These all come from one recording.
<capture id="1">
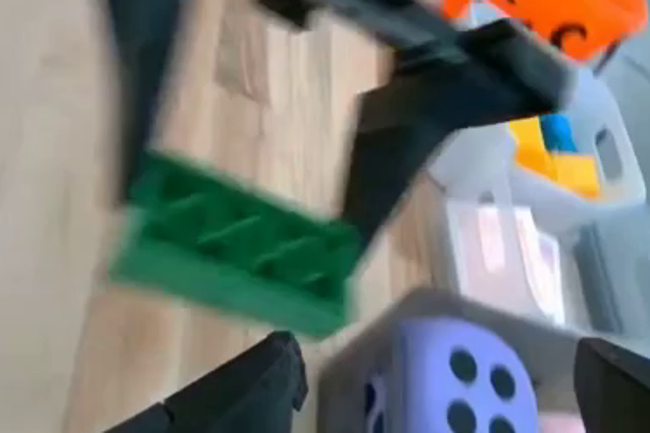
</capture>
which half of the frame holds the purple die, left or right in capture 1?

right

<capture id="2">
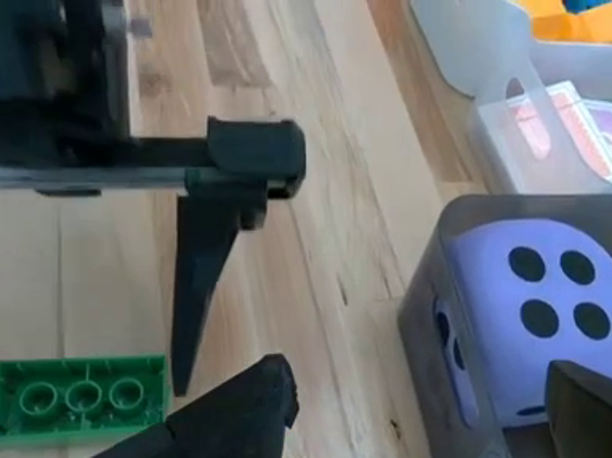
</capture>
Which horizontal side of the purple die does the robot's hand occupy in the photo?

left

